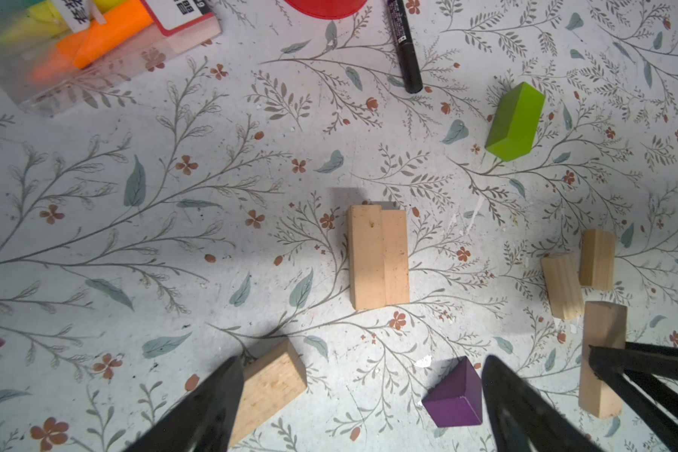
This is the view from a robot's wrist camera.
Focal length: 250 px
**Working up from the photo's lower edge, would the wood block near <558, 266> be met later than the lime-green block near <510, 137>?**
no

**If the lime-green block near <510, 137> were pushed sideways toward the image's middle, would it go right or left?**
left

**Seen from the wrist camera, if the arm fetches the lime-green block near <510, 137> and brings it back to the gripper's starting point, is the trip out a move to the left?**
no

